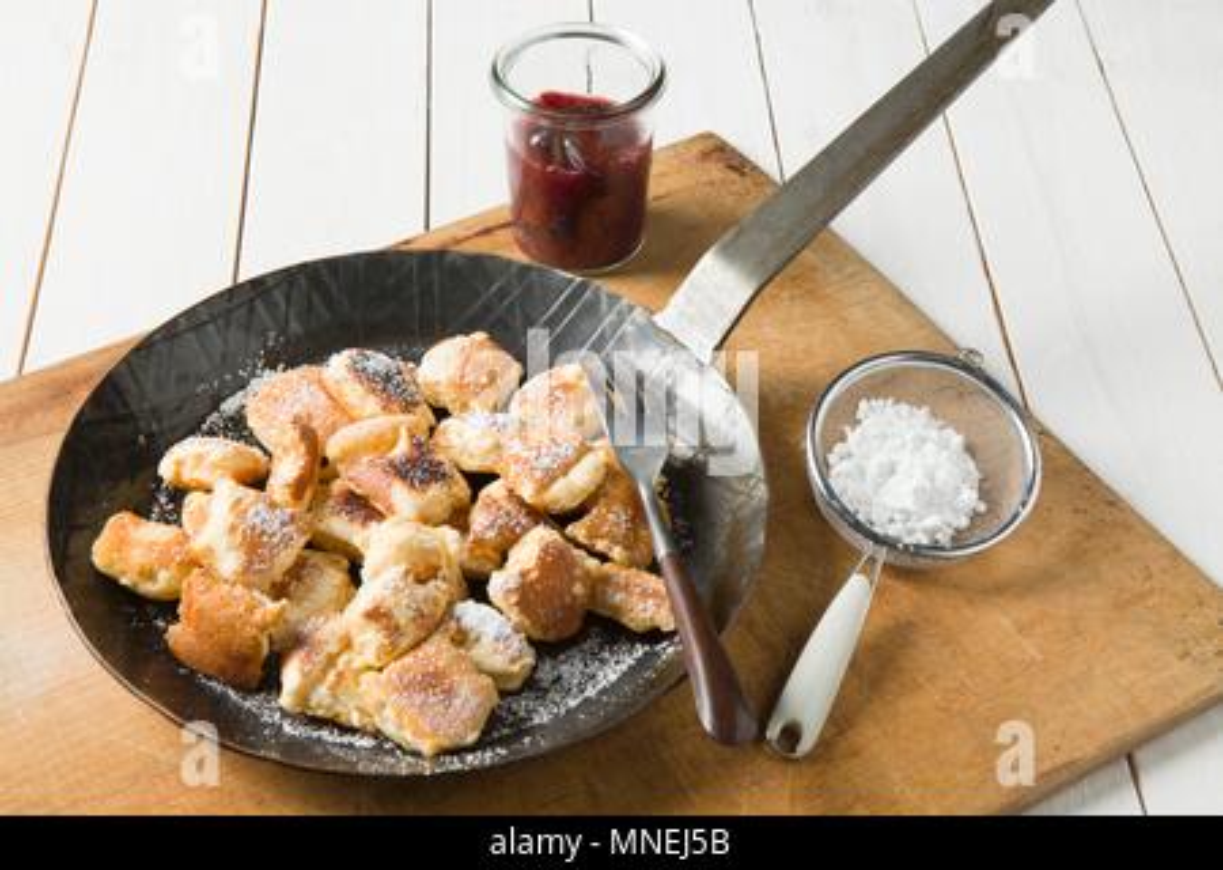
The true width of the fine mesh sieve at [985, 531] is 73 mm.
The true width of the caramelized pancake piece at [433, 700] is 40 mm.
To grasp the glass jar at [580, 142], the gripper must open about 59 mm.
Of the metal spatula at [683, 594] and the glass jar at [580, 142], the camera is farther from the glass jar.
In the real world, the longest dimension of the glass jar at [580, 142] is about 99 mm.
